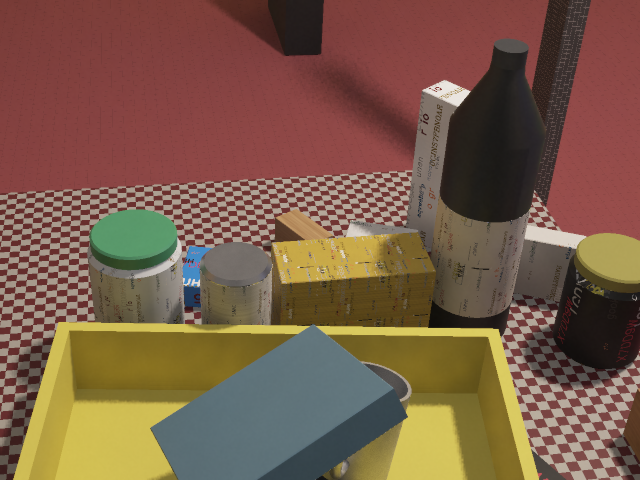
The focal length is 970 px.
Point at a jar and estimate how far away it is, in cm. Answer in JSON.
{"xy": [136, 269], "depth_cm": 86.4}
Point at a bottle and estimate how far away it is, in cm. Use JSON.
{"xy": [486, 195], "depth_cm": 88.2}
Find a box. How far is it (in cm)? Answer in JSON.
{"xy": [352, 282], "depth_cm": 91.3}
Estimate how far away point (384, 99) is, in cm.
279.0
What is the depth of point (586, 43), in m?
3.177
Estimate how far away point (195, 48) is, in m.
3.009
